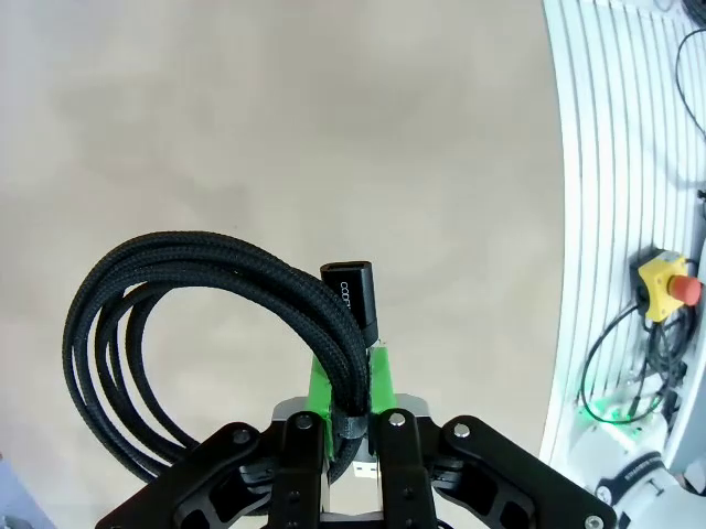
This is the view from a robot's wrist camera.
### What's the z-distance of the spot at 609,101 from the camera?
~39.9 cm

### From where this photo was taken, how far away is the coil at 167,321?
~26.9 cm

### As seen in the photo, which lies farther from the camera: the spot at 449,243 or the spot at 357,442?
the spot at 449,243

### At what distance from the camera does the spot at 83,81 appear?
~20.7 cm

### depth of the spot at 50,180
~22.4 cm

